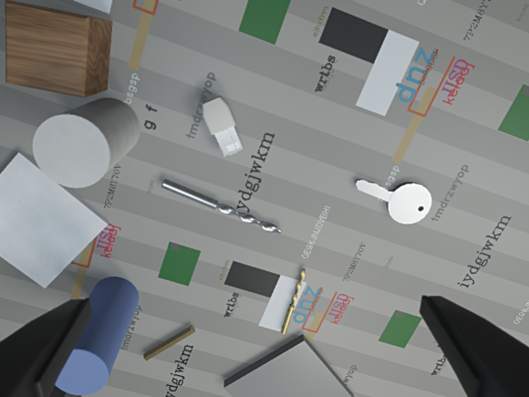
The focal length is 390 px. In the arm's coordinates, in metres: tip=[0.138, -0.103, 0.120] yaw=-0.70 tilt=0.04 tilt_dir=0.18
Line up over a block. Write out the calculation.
Block: at (57, 49)
Going straight down, the gripper lands at: (248, 183)
Error right in the image ~ -0.087 m
Error up in the image ~ 0.080 m
Image right, in the arm's axes = (cos(yaw), sin(yaw)) = (cos(-0.70), sin(-0.70)) = (0.765, -0.644)
Image up, in the arm's axes = (-sin(yaw), cos(yaw)) = (0.644, 0.765)
Move = error right * image right + error up * image up = -0.087 * (0.765, -0.644) + 0.080 * (0.644, 0.765) = (-0.015, 0.117) m
Goal = tip + move = (0.138, -0.103) + (-0.015, 0.117) = (0.123, 0.014) m
Length of the move = sqrt((-0.015)**2 + 0.117**2) = 0.118 m
Already lined up (within 0.02 m)? 0.118 >= 0.02, so no
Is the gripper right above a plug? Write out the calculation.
Plug: at (222, 125)
Going straight down, the gripper lands at: (248, 183)
Error right in the image ~ -0.014 m
Error up in the image ~ 0.039 m
Image right, in the arm's axes = (cos(yaw), sin(yaw)) = (cos(-0.70), sin(-0.70)) = (0.765, -0.644)
Image up, in the arm's axes = (-sin(yaw), cos(yaw)) = (0.644, 0.765)
Move = error right * image right + error up * image up = -0.014 * (0.765, -0.644) + 0.039 * (0.644, 0.765) = (0.014, 0.039) m
Goal = tip + move = (0.138, -0.103) + (0.014, 0.039) = (0.152, -0.064) m
Length of the move = sqrt(0.014**2 + 0.039**2) = 0.041 m
Lined up (within 0.02 m)? 0.041 >= 0.02, so no
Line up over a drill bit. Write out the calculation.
Drill bit: at (216, 204)
Going straight down, the gripper lands at: (248, 183)
Error right in the image ~ -0.019 m
Error up in the image ~ -0.011 m
Image right, in the arm's axes = (cos(yaw), sin(yaw)) = (cos(-0.70), sin(-0.70)) = (0.765, -0.644)
Image up, in the arm's axes = (-sin(yaw), cos(yaw)) = (0.644, 0.765)
Move = error right * image right + error up * image up = -0.019 * (0.765, -0.644) + (-0.011) * (0.644, 0.765) = (-0.022, 0.004) m
Goal = tip + move = (0.138, -0.103) + (-0.022, 0.004) = (0.116, -0.099) m
Length of the move = sqrt((-0.022)**2 + 0.004**2) = 0.022 m
Already lined up (within 0.02 m)? 0.022 >= 0.02, so no
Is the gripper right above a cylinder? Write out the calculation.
Cylinder: at (86, 141)
Going straight down, the gripper lands at: (248, 183)
Error right in the image ~ -0.072 m
Error up in the image ~ 0.042 m
Image right, in the arm's axes = (cos(yaw), sin(yaw)) = (cos(-0.70), sin(-0.70)) = (0.765, -0.644)
Image up, in the arm's axes = (-sin(yaw), cos(yaw)) = (0.644, 0.765)
Move = error right * image right + error up * image up = -0.072 * (0.765, -0.644) + 0.042 * (0.644, 0.765) = (-0.028, 0.078) m
Goal = tip + move = (0.138, -0.103) + (-0.028, 0.078) = (0.110, -0.025) m
Length of the move = sqrt((-0.028)**2 + 0.078**2) = 0.083 m
Lined up (within 0.02 m)? 0.083 >= 0.02, so no
